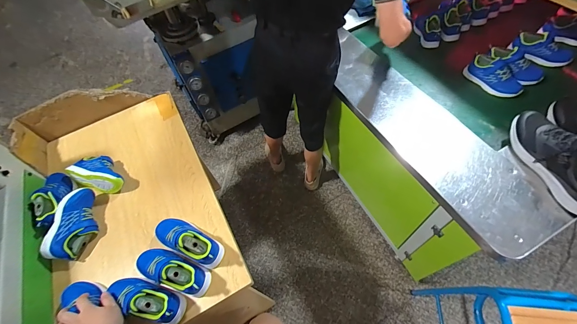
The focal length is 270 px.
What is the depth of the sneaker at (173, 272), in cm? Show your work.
Opposite edges: (139, 256), (209, 286)
Physical size parallel to the image plane ≈ 18.6 cm
Apparent size = √((209 − 139)² + (286 − 256)²) = 76 px
Depth = focal length × physical size / apparent size = 270 × 18.6 / 76 = 66.1 cm
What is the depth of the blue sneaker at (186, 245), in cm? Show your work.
Opposite edges: (158, 224), (222, 258)
Physical size parallel to the image plane ≈ 18.8 cm
Apparent size = √((222 − 158)² + (258 − 224)²) = 72 px
Depth = focal length × physical size / apparent size = 270 × 18.8 / 72 = 70.5 cm
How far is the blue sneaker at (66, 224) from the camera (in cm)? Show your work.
Opposite edges: (91, 189), (58, 259)
Physical size parallel to the image plane ≈ 21.8 cm
Apparent size = √((91 − 58)² + (259 − 189)²) = 77 px
Depth = focal length × physical size / apparent size = 270 × 21.8 / 77 = 76.4 cm
